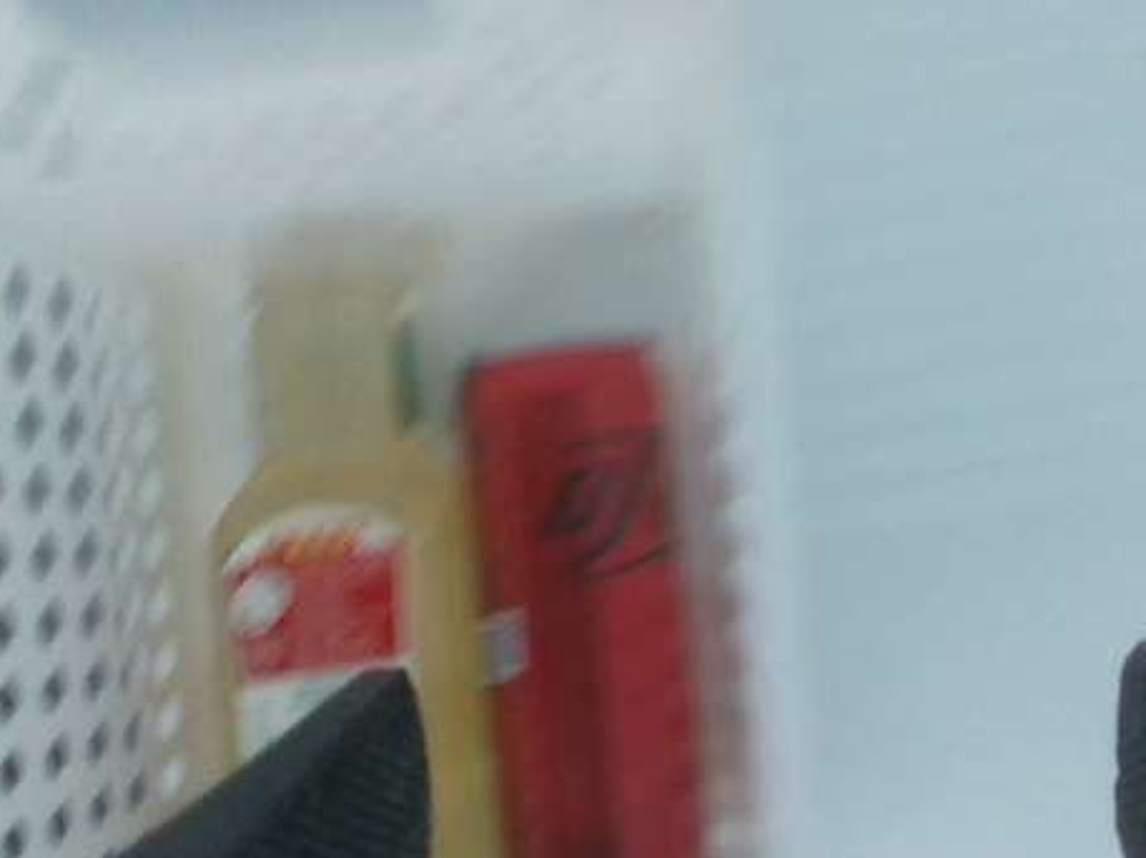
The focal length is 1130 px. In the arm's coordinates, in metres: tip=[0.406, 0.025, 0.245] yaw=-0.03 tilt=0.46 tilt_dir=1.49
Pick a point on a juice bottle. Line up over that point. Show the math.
Juice bottle: at (319, 578)
Spot straight below the gripper: (747, 624)
Gap right in the picture ≈ -0.097 m
Gap up in the picture ≈ 0.018 m
Picture right, in the arm's axes = (cos(yaw), sin(yaw)) = (cos(-0.03), sin(-0.03)) = (1.000, -0.030)
Picture up, in the arm's axes = (-sin(yaw), cos(yaw)) = (0.030, 1.000)
Move = gap right × picture right + gap up × picture up = -0.097 × (1.000, -0.030) + 0.018 × (0.030, 1.000) = (-0.096, 0.021) m
Goal = tip + move = (0.406, 0.025) + (-0.096, 0.021) = (0.310, 0.046) m
Length of the move = √((-0.096)² + 0.021²) = 0.098 m
Lined up before moving (within 0.02 m)? 0.098 ≥ 0.02, so no
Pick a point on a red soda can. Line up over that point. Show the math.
Red soda can: at (580, 656)
Spot straight below the gripper: (747, 624)
Gap right in the picture ≈ -0.040 m
Gap up in the picture ≈ -0.001 m
Picture right, in the arm's axes = (cos(yaw), sin(yaw)) = (cos(-0.03), sin(-0.03)) = (1.000, -0.030)
Picture up, in the arm's axes = (-sin(yaw), cos(yaw)) = (0.030, 1.000)
Move = gap right × picture right + gap up × picture up = -0.040 × (1.000, -0.030) + (-0.001) × (0.030, 1.000) = (-0.040, 0.000) m
Goal = tip + move = (0.406, 0.025) + (-0.040, 0.000) = (0.366, 0.025) m
Length of the move = √((-0.040)² + 0.000²) = 0.040 m
Lined up before moving (within 0.02 m)? 0.040 ≥ 0.02, so no
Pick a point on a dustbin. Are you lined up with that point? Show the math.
Dustbin: at (46, 503)
Spot straight below the gripper: (747, 624)
Gap right in the picture ≈ -0.165 m
Gap up in the picture ≈ 0.038 m
Picture right, in the arm's axes = (cos(yaw), sin(yaw)) = (cos(-0.03), sin(-0.03)) = (1.000, -0.030)
Picture up, in the arm's axes = (-sin(yaw), cos(yaw)) = (0.030, 1.000)
Move = gap right × picture right + gap up × picture up = -0.165 × (1.000, -0.030) + 0.038 × (0.030, 1.000) = (-0.164, 0.043) m
Goal = tip + move = (0.406, 0.025) + (-0.164, 0.043) = (0.242, 0.068) m
Length of the move = √((-0.164)² + 0.043²) = 0.170 m
Lined up (within 0.02 m)? 0.170 ≥ 0.02, so no
